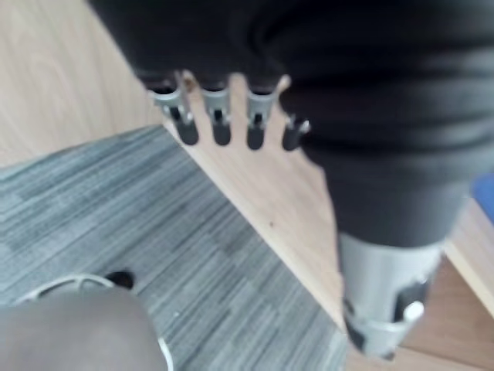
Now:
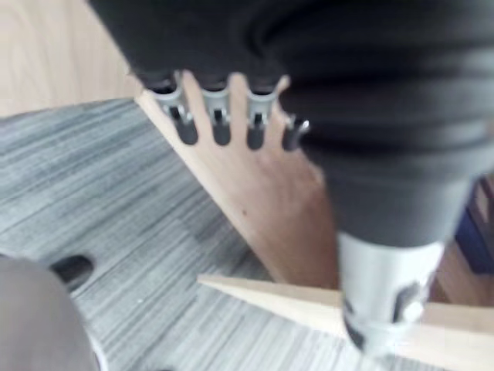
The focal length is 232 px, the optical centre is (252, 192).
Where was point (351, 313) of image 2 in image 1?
on the gripper
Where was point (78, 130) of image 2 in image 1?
[115, 158]
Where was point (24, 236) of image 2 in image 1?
[73, 257]
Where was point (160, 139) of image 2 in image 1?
[187, 159]
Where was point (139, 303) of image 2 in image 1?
[176, 316]
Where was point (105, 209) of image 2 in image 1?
[141, 229]
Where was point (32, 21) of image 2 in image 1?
[65, 71]
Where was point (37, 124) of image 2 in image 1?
[80, 156]
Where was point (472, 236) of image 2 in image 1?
out of view
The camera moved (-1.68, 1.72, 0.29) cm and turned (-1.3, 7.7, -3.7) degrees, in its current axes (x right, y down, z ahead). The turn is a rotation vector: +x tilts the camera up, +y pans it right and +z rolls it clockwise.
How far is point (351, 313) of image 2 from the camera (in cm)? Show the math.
Same point in image 1: it moves with the camera, so can't triangulate
Estimated depth: about 6.3 cm
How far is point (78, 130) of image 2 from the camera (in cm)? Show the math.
Same point in image 1: (115, 158)
Lens distortion: small
With the camera's turn undone = (115, 158) rotated by (1.3, -7.7, 3.7) degrees = (71, 138)
Disparity in y = 138 - 130 = 8 px, too small to triangulate
Estimated depth: about 52.9 cm
